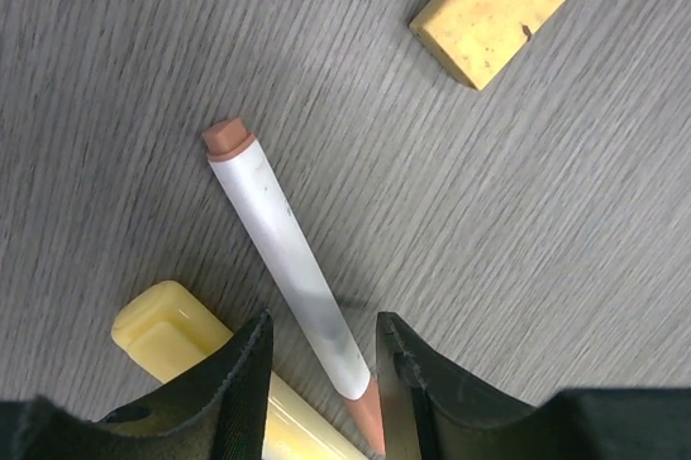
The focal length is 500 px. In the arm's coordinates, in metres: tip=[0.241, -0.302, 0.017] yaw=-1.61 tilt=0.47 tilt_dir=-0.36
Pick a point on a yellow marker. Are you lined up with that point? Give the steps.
Yellow marker: at (300, 439)
Where the gripper would land: (327, 317)
Error right in the picture ≈ -0.011 m
Error up in the picture ≈ -0.036 m
Picture right, in the arm's axes = (cos(yaw), sin(yaw)) = (cos(-1.61), sin(-1.61)) = (-0.039, -0.999)
Picture up, in the arm's axes = (-sin(yaw), cos(yaw)) = (0.999, -0.039)
Move = error right · picture right + error up · picture up = -0.011 · (-0.039, -0.999) + (-0.036) · (0.999, -0.039) = (-0.036, 0.012) m
Goal = tip + move = (0.241, -0.302) + (-0.036, 0.012) = (0.205, -0.290) m
Length of the move = √((-0.036)² + 0.012²) = 0.038 m
Lined up (within 0.02 m)? 0.038 ≥ 0.02, so no
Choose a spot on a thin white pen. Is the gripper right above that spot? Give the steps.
Thin white pen: at (282, 254)
Where the gripper would land: (327, 317)
Error right in the picture ≈ -0.013 m
Error up in the picture ≈ 0.025 m
Picture right, in the arm's axes = (cos(yaw), sin(yaw)) = (cos(-1.61), sin(-1.61)) = (-0.039, -0.999)
Picture up, in the arm's axes = (-sin(yaw), cos(yaw)) = (0.999, -0.039)
Move = error right · picture right + error up · picture up = -0.013 · (-0.039, -0.999) + 0.025 · (0.999, -0.039) = (0.025, 0.012) m
Goal = tip + move = (0.241, -0.302) + (0.025, 0.012) = (0.266, -0.290) m
Length of the move = √(0.025² + 0.012²) = 0.028 m
Lined up (within 0.02 m)? 0.028 ≥ 0.02, so no
